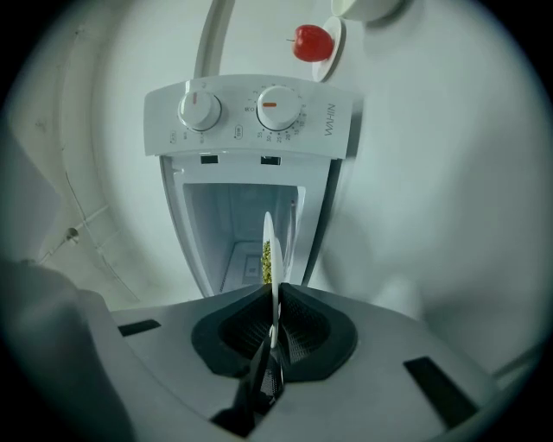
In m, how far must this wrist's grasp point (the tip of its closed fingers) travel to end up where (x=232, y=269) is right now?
0.322

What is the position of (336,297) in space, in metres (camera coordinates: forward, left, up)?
(0.076, -0.039, -0.051)

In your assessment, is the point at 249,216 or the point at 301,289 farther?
the point at 249,216

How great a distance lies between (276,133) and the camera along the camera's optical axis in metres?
0.116

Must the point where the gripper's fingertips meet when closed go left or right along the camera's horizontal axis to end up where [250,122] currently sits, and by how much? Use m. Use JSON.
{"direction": "left", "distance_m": 0.020}

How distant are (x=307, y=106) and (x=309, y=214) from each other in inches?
5.54

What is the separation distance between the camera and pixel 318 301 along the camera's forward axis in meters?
0.072

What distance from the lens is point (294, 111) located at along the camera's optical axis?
0.095 m

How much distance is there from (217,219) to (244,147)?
0.268 meters

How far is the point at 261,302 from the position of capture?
0.085 m

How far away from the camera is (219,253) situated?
1.110 ft

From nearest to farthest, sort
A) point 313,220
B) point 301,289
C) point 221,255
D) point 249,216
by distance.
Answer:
point 301,289
point 313,220
point 221,255
point 249,216

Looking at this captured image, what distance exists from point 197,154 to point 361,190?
0.203 meters

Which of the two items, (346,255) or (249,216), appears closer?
(346,255)

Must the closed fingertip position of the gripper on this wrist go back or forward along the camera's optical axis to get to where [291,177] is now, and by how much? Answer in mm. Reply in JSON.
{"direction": "forward", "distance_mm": 62}

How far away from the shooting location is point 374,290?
0.101 metres

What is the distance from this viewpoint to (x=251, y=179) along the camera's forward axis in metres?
0.167

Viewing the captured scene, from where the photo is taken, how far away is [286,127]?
11.2 centimetres

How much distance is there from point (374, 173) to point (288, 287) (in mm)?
133

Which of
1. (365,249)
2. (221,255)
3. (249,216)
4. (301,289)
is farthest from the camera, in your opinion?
(249,216)

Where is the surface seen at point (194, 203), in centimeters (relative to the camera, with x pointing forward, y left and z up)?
(19.4, 13.6, 2.9)

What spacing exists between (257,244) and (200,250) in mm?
296

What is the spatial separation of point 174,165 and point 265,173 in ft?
0.418

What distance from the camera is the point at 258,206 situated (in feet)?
1.494

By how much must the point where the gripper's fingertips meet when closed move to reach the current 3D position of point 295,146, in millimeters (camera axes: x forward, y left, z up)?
(18, -26, 130)

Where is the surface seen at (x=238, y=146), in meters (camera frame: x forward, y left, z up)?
(0.121, 0.039, 0.076)

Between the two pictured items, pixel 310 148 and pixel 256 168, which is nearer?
pixel 310 148
